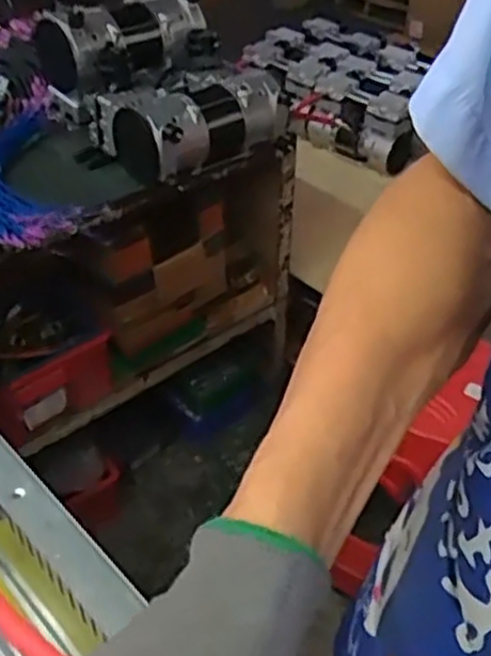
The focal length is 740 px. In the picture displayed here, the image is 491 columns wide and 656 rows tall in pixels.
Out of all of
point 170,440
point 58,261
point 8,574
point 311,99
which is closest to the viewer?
point 8,574

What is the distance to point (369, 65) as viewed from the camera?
2.375 meters

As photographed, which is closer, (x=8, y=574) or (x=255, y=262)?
(x=8, y=574)

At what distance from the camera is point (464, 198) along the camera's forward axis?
34.6cm

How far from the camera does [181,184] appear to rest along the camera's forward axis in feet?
4.066

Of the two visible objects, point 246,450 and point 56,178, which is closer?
point 56,178

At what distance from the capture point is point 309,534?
24.9 cm

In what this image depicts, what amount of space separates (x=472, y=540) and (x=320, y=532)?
10.8 centimetres

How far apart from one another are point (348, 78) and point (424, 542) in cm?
206.7

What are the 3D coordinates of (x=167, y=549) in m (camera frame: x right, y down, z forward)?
(-0.179, 0.511, 1.749)

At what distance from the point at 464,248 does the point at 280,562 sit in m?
0.177

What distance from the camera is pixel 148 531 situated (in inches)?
68.40

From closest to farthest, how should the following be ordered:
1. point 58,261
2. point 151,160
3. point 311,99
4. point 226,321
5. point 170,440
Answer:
point 58,261, point 151,160, point 226,321, point 170,440, point 311,99

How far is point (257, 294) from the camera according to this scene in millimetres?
1633

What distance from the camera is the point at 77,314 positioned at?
4.571 feet

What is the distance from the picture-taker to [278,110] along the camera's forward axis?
1.347 m

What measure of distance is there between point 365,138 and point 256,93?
3.064ft

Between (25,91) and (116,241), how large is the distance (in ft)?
1.634

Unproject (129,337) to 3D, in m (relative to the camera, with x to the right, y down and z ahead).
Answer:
(-0.216, 0.016, 1.405)

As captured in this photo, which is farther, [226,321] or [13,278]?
[226,321]

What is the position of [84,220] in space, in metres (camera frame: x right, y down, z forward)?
(-0.244, -0.165, 1.141)

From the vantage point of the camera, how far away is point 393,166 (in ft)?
7.225

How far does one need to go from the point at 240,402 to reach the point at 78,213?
0.913m
